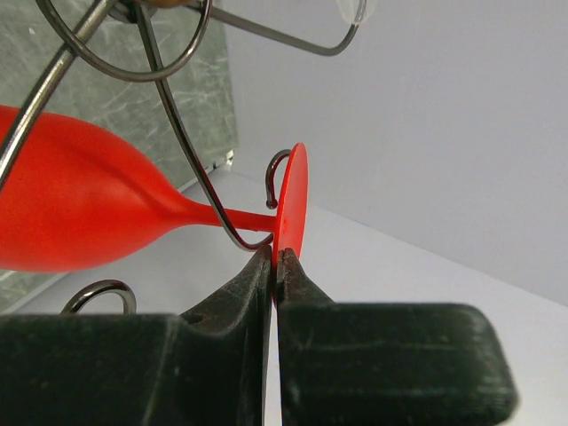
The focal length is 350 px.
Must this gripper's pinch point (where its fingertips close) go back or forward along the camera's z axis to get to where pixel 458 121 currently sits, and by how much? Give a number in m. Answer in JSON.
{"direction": "forward", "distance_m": 0.270}

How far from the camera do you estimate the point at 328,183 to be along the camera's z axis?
581 mm

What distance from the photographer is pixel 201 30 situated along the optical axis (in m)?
0.12

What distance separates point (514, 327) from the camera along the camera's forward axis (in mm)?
438

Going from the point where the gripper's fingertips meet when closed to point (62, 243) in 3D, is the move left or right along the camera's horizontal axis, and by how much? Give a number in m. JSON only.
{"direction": "left", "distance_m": 0.093}

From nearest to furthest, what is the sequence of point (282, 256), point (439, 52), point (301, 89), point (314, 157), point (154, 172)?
point (282, 256) → point (154, 172) → point (439, 52) → point (301, 89) → point (314, 157)

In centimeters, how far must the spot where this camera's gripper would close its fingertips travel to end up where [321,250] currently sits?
39.5

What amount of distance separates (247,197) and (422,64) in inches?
14.22

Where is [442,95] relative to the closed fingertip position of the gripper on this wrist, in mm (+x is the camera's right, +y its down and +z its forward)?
(184, -154, 264)

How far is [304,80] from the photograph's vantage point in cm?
51.2

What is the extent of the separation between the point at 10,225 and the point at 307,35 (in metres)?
0.44

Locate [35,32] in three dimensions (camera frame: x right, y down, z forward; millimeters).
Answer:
(-251, -175, 340)

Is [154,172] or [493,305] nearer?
[154,172]

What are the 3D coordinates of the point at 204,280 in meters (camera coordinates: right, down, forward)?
(-0.123, 0.100, 0.497)

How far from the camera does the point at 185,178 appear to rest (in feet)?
1.93

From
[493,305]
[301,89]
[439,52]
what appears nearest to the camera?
[439,52]

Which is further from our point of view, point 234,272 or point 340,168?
point 340,168

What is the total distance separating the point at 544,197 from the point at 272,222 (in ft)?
1.31

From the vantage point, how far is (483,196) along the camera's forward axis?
44.9 centimetres

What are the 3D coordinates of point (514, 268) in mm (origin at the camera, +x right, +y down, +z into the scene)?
(306, 79, 473)

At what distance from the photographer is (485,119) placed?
15.81 inches

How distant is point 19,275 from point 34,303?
0.189 feet

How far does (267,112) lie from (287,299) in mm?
535

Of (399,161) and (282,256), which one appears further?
(399,161)

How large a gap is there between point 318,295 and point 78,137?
12.5 cm

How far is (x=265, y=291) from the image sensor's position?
93 mm

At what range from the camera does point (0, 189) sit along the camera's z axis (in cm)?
8.1
